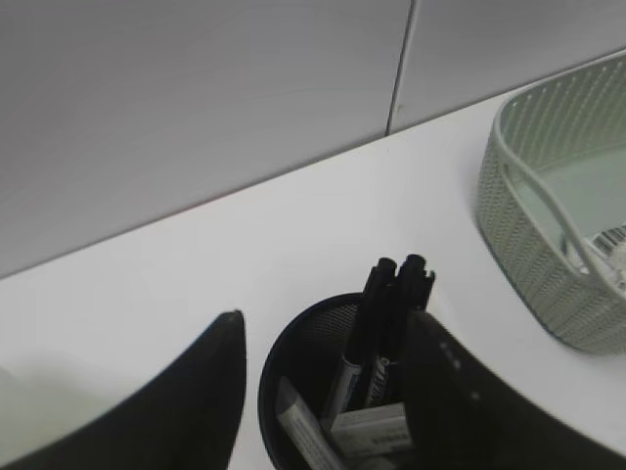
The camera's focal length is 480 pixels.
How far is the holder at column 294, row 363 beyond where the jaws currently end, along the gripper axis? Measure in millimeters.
62 millimeters
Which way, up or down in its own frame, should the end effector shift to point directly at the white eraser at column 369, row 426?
down
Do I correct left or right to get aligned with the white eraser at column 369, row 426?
right
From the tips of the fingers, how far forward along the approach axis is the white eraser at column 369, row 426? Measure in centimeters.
4.9 centimeters
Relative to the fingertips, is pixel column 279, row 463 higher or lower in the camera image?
lower
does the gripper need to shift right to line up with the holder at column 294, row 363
nope
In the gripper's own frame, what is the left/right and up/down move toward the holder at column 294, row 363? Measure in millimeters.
left by 11 millimeters, down by 50 millimeters
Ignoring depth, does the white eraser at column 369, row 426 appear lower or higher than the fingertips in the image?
lower
